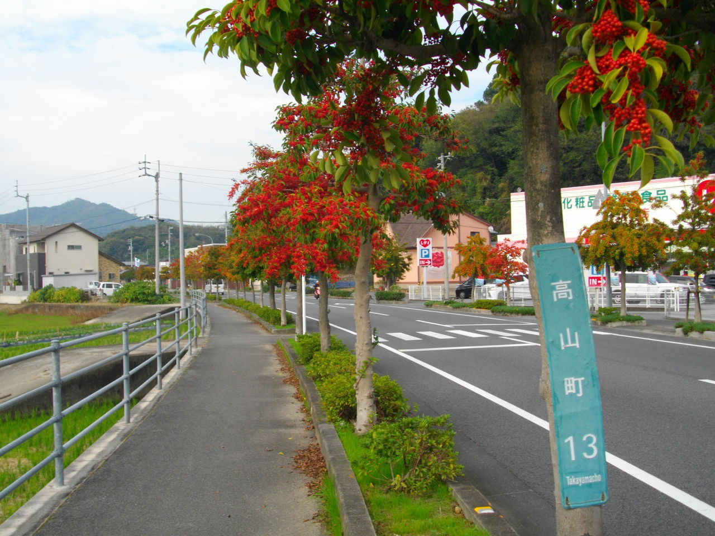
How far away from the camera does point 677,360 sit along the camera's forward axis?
492 inches

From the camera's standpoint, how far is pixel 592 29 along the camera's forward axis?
8.04 ft

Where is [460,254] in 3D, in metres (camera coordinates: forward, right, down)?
(33.38, 5.51, -0.70)

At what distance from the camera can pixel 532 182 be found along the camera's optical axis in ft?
9.75

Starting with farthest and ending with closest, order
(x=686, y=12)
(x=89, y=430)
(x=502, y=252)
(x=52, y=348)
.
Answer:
(x=502, y=252) → (x=89, y=430) → (x=52, y=348) → (x=686, y=12)

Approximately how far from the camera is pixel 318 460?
5879 mm

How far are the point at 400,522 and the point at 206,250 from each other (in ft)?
180

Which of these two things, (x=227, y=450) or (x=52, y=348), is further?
(x=227, y=450)

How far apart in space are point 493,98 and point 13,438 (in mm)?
7660

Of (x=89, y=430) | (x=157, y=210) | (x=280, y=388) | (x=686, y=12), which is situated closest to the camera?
(x=686, y=12)

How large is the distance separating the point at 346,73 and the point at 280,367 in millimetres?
6914

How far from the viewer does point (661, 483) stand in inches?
211

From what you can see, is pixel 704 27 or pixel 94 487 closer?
pixel 704 27

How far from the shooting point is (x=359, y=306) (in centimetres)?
675

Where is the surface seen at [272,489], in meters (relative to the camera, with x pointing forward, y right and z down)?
(5.02, -0.69, 1.79)

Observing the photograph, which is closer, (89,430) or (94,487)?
(94,487)

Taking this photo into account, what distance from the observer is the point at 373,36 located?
3721 mm

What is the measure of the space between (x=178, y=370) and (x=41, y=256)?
193 ft

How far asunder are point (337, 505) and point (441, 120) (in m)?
4.62

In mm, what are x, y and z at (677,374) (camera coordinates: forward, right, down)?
(10742, 5517, 1842)

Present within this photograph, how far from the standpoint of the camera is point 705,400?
8570 millimetres

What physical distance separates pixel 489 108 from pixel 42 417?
67.5m

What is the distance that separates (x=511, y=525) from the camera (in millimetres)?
4359
